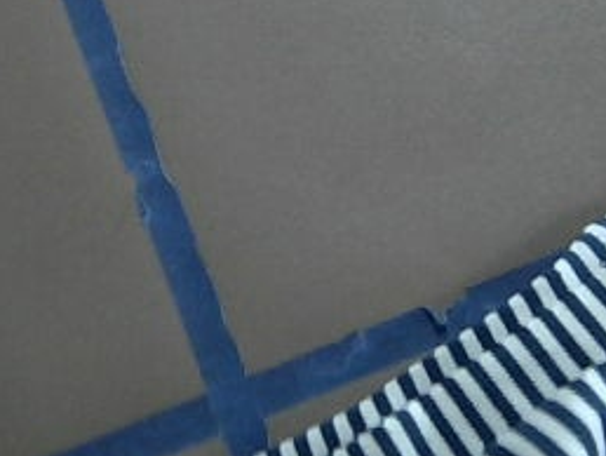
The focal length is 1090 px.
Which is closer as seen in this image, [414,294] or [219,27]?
[414,294]

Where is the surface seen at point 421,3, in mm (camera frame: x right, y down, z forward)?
(30, -56, 268)

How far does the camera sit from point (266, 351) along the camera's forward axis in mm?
248

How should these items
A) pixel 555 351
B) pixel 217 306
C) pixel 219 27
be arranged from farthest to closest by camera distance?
pixel 219 27
pixel 217 306
pixel 555 351

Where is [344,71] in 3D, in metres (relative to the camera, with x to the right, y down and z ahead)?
(0.010, -0.038, 0.265)

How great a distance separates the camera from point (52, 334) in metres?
0.26

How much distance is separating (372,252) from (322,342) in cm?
2.3

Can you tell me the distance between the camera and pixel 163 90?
269 mm

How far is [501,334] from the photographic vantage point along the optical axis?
0.23m

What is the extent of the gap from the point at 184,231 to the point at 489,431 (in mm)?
84

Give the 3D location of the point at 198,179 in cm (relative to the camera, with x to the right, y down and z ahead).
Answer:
(-2.5, -1.2, 26.1)

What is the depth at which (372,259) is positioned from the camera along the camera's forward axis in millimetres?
251

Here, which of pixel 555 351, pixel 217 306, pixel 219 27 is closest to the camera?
pixel 555 351

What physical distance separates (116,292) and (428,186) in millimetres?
77

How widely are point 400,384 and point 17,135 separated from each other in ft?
0.37

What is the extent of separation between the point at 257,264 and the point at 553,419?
77 mm

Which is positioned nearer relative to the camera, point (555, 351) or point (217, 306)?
point (555, 351)

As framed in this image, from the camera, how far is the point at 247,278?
253 mm

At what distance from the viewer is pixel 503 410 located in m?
0.23

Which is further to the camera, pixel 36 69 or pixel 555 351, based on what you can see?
pixel 36 69

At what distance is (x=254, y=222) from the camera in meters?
0.26

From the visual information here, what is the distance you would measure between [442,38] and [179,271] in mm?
85

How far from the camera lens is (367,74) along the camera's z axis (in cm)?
26.4
